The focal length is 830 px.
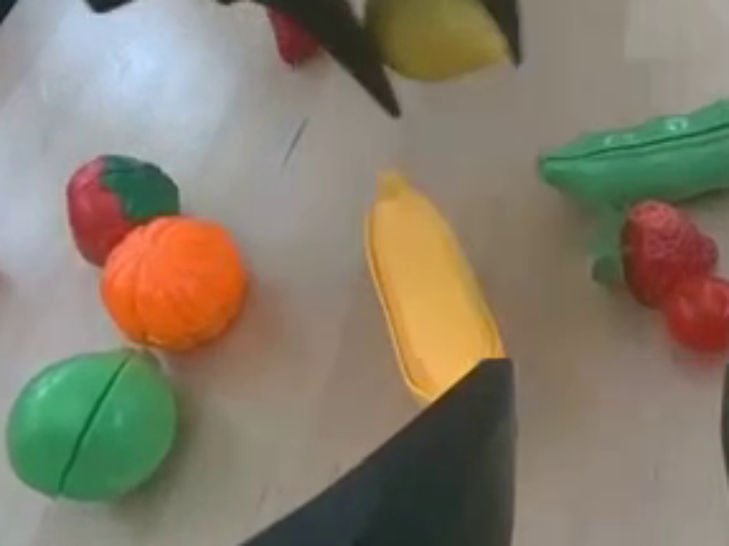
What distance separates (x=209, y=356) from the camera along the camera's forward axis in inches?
13.18

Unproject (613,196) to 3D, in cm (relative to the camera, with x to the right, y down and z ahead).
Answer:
(8.7, -2.7, 28.1)

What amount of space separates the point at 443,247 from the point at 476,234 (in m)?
0.042

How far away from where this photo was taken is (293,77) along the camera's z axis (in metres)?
0.419

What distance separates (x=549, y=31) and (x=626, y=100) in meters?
0.060

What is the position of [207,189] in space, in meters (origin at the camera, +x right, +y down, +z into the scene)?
(-0.068, -0.037, 0.392)

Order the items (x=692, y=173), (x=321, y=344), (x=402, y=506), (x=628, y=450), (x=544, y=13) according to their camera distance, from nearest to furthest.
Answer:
(x=402, y=506) → (x=628, y=450) → (x=692, y=173) → (x=321, y=344) → (x=544, y=13)

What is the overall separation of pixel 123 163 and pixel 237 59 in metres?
0.111

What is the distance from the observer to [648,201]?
26.9 centimetres

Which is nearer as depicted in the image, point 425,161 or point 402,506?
point 402,506

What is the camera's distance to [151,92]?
45.3cm

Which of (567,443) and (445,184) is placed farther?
(445,184)

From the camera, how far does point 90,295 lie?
379mm

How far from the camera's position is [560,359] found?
0.277 meters

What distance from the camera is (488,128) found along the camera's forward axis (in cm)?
35.1

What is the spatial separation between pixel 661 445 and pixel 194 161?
10.08 inches

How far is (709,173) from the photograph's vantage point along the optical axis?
0.273m

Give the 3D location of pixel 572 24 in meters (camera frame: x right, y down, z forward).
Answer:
(0.095, -0.115, 0.370)

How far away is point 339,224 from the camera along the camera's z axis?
350 mm

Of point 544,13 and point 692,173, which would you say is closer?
point 692,173

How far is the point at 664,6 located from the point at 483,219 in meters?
0.136

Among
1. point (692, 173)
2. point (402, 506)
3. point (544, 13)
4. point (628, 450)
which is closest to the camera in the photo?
point (402, 506)

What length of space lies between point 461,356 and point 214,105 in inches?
8.95
